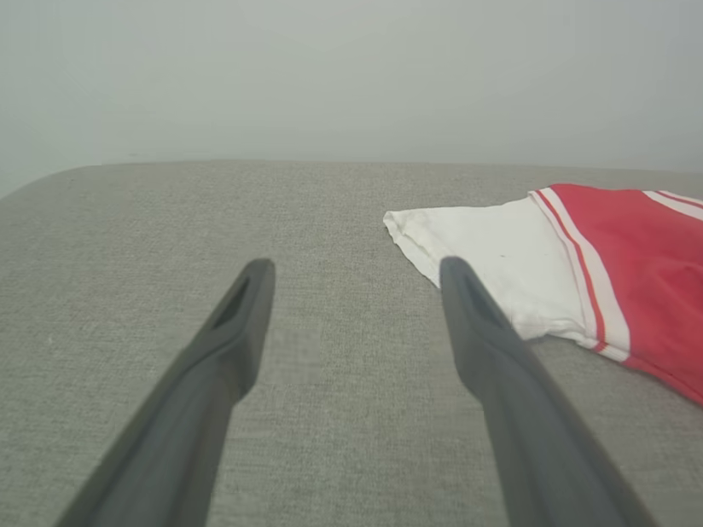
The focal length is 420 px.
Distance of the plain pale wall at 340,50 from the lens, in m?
The plain pale wall at 340,50 sits about 0.512 metres away.

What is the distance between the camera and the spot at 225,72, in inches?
Around 21.4 inches.

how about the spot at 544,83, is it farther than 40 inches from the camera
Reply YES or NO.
NO

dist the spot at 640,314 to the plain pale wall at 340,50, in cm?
Just about 45.6 centimetres.

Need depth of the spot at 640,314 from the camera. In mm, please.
About 204 millimetres.

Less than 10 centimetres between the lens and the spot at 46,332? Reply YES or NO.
NO

